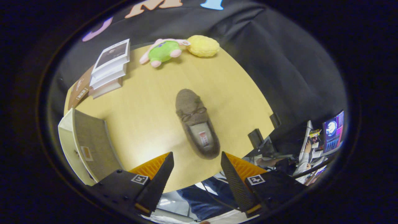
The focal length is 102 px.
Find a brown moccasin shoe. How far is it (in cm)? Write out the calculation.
Location: (196, 123)
Endpoints: (183, 130), (209, 118)
Size in the image = sqrt((209 - 183)^2 + (130 - 118)^2) = 29 px
True size ≈ 7.4 cm
Distance from the camera = focal length * true size / size in the image = 102 * 7.4 / 29 = 26.0 cm
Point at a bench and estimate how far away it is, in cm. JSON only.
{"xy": [146, 108], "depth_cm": 30.5}
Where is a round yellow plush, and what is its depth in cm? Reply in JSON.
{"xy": [203, 46], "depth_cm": 35.6}
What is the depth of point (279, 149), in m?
0.957
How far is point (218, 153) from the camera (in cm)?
25.3
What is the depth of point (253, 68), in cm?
78.9
